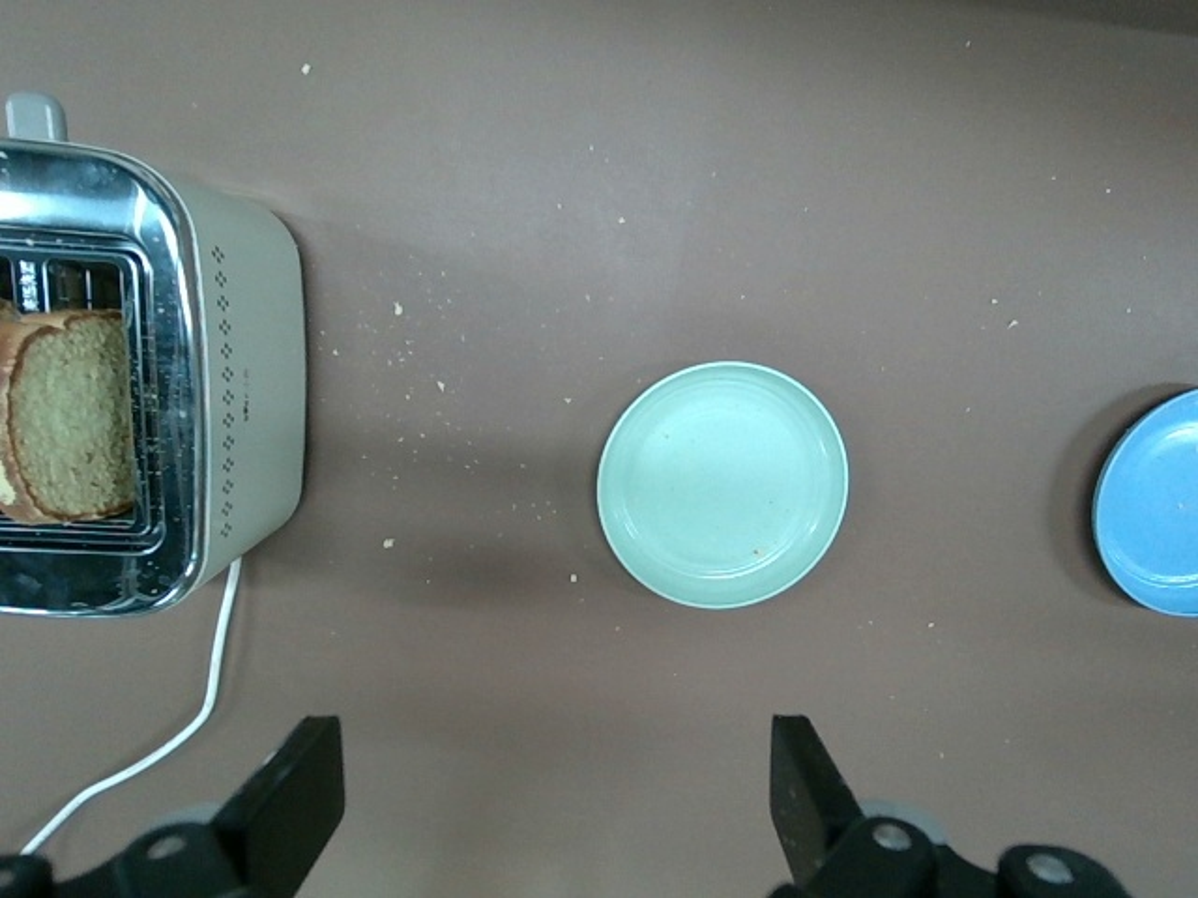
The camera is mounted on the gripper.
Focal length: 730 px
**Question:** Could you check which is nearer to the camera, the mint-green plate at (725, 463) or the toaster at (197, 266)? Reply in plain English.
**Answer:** In the comparison between the mint-green plate at (725, 463) and the toaster at (197, 266), the closer to the camera is the toaster.

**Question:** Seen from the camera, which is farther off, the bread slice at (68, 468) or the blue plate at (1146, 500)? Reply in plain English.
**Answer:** Of the bread slice at (68, 468) and the blue plate at (1146, 500), the more distant from the viewpoint is the blue plate.

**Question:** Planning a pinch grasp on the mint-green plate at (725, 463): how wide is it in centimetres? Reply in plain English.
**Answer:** The mint-green plate at (725, 463) has a width of 19.8cm.

